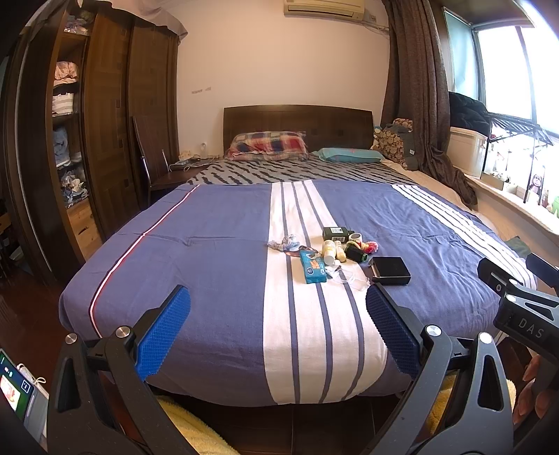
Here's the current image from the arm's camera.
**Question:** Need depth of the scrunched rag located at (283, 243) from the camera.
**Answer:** Around 0.514 m.

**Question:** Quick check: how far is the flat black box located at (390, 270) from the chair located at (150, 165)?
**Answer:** Around 1.789 m.

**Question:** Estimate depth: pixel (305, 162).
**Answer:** Around 1.522 m.

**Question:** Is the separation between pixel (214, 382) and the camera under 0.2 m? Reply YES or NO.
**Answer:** NO.

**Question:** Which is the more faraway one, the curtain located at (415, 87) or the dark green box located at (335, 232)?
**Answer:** The curtain.

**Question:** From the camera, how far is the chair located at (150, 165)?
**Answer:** Around 1.487 m.

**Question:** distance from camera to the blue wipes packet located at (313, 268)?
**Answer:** Around 0.410 m.

